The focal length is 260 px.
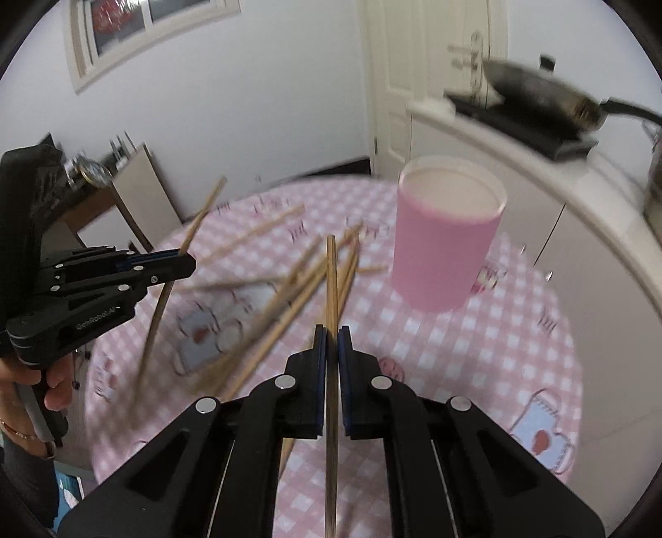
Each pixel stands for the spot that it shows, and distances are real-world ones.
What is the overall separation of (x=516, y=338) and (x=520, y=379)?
0.040 metres

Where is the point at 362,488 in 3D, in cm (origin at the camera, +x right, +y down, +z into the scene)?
(2.2, 15.1, 12.9)

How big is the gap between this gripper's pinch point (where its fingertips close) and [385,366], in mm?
86

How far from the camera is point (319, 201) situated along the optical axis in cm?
35.2

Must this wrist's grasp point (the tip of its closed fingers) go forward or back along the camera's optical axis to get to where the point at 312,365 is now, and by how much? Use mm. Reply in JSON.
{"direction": "back", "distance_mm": 38}

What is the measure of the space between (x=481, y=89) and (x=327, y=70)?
0.942 metres

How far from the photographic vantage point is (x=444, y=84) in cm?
80.0

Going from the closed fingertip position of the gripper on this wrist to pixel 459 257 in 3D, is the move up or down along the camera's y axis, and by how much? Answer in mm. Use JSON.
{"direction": "up", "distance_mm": 45}

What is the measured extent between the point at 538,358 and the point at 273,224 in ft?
1.118

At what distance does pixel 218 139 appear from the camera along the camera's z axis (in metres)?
1.259

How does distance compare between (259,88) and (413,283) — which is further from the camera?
(259,88)

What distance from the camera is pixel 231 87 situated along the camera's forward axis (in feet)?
3.537

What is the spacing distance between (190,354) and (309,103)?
5.062 ft

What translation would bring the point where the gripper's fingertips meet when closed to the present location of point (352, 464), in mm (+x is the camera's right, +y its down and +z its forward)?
(15, 101, 13)

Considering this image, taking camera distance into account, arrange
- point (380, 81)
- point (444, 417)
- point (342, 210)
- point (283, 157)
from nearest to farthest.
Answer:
point (444, 417) < point (342, 210) < point (380, 81) < point (283, 157)

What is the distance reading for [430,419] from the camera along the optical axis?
0.219 feet

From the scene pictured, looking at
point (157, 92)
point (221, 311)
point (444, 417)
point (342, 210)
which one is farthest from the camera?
point (157, 92)

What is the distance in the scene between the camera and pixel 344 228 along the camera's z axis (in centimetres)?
30.7

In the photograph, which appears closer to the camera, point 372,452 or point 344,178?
point 372,452

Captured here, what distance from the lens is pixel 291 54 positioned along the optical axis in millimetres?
1048

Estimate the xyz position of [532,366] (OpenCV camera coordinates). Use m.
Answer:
(0.179, 0.085, 0.162)

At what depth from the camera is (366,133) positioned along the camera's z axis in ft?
5.172

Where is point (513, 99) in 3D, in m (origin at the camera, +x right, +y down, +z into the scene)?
(0.368, -0.341, 0.325)

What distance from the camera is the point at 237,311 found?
244 millimetres

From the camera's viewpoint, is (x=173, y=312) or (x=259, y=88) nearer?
(x=173, y=312)

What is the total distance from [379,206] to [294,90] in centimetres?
134.0

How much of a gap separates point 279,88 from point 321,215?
1323 millimetres
